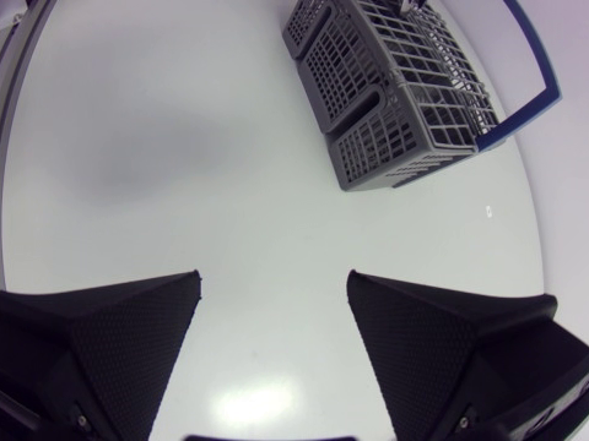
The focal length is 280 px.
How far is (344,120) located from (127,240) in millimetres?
211

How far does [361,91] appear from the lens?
20.4cm

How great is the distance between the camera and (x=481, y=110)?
0.660ft

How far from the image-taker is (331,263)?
9.91 inches

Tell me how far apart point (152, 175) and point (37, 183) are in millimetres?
115

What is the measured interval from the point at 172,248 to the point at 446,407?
20.5cm

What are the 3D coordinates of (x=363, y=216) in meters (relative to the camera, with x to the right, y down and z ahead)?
(0.069, -0.004, 0.274)

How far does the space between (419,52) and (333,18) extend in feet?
0.267

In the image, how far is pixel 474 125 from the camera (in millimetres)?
190

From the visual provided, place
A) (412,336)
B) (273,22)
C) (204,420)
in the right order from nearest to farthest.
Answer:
(412,336) < (204,420) < (273,22)

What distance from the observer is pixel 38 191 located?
16.4 centimetres

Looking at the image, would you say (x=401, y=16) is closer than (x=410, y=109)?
No

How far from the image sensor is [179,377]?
0.609 ft

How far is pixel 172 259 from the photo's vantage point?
202 millimetres

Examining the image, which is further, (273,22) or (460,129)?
(273,22)

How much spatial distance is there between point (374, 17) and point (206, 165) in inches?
7.59

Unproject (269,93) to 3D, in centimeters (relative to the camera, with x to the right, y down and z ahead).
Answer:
(-2.4, -12.8, 26.0)

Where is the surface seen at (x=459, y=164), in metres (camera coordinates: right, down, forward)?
(0.247, -0.079, 0.358)

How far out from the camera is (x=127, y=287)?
0.067m

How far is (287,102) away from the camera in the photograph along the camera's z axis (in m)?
0.266

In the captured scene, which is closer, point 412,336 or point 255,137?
point 412,336

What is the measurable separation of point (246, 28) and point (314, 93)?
12.2 cm

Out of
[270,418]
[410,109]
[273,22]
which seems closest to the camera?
[410,109]
